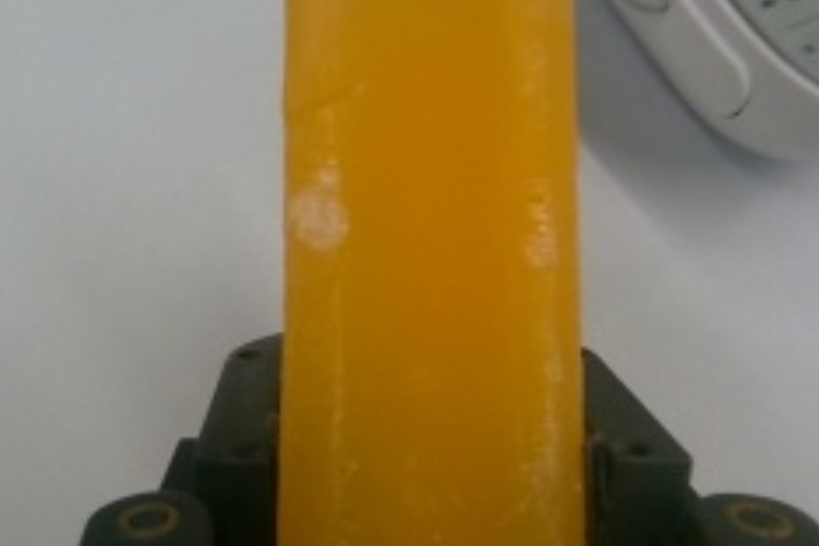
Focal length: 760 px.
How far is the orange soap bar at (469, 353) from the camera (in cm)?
7.6
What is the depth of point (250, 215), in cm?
21.9
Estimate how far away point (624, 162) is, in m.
0.226
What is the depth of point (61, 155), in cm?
22.2
